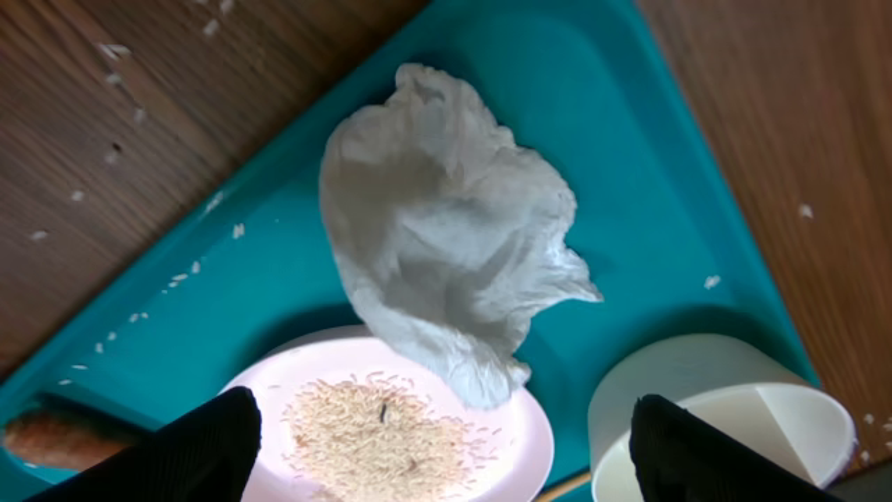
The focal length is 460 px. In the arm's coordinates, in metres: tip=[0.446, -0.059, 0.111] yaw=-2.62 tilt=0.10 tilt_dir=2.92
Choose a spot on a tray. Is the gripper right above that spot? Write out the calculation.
Tray: pixel (559, 60)
Where the gripper would land: (428, 214)
Offset right in the image ~ 0.047 m
Offset up in the image ~ 0.056 m
Image right, in the arm's axes = (cos(yaw), sin(yaw)) = (cos(-2.62), sin(-2.62)) = (-0.867, -0.498)
Image up, in the arm's axes = (-sin(yaw), cos(yaw)) = (0.498, -0.867)
Move = offset right * image right + offset up * image up = 0.047 * (-0.867, -0.498) + 0.056 * (0.498, -0.867) = (-0.013, -0.072) m
Goal = tip + move = (0.446, -0.059) + (-0.013, -0.072) = (0.433, -0.131) m
Distance to move = sqrt((-0.013)**2 + (-0.072)**2) = 0.073 m
Lined up (within 0.02 m)? 0.073 >= 0.02, so no
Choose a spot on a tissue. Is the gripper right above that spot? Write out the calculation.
Tissue: pixel (448, 202)
Where the gripper would land: (428, 214)
Offset right in the image ~ 0.007 m
Offset up in the image ~ 0.005 m
Image right, in the arm's axes = (cos(yaw), sin(yaw)) = (cos(-2.62), sin(-2.62)) = (-0.867, -0.498)
Image up, in the arm's axes = (-sin(yaw), cos(yaw)) = (0.498, -0.867)
Move = offset right * image right + offset up * image up = 0.007 * (-0.867, -0.498) + 0.005 * (0.498, -0.867) = (-0.004, -0.008) m
Goal = tip + move = (0.446, -0.059) + (-0.004, -0.008) = (0.442, -0.067) m
Distance to move = sqrt((-0.004)**2 + (-0.008)**2) = 0.009 m
Lined up (within 0.02 m)? 0.009 < 0.02, so yes
